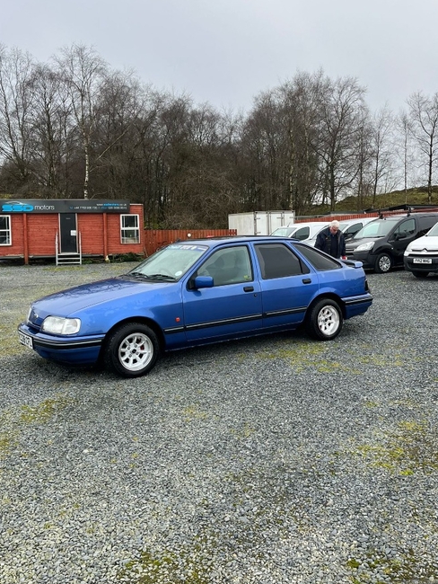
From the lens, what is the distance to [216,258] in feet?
20.6

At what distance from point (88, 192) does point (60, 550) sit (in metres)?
36.7

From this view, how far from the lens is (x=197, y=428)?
13.9 feet

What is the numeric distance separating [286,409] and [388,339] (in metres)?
3.14

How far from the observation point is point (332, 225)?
452 inches

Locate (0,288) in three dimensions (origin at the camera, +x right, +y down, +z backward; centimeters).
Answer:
(-661, -11, -1472)

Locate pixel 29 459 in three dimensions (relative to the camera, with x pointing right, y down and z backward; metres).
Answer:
(-1.44, 1.26, -3.74)

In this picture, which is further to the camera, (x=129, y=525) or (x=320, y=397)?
(x=320, y=397)

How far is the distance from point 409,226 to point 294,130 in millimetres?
26598

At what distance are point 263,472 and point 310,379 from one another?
209 cm

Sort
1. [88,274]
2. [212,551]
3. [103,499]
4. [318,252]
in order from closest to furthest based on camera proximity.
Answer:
[212,551] → [103,499] → [318,252] → [88,274]

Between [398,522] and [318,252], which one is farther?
[318,252]

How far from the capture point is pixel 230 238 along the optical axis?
22.2ft

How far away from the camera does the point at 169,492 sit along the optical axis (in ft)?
10.6

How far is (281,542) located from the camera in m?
2.71

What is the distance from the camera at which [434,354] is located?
6.21 metres

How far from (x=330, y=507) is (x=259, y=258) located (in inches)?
157

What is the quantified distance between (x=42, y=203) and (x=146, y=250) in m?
6.16

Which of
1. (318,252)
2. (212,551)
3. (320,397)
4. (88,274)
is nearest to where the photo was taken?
(212,551)

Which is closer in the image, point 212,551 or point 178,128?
point 212,551

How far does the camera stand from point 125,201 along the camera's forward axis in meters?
25.7

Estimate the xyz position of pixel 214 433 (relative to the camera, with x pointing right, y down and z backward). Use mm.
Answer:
(-40, 1186, -4111)

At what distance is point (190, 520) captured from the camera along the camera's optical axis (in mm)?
2934
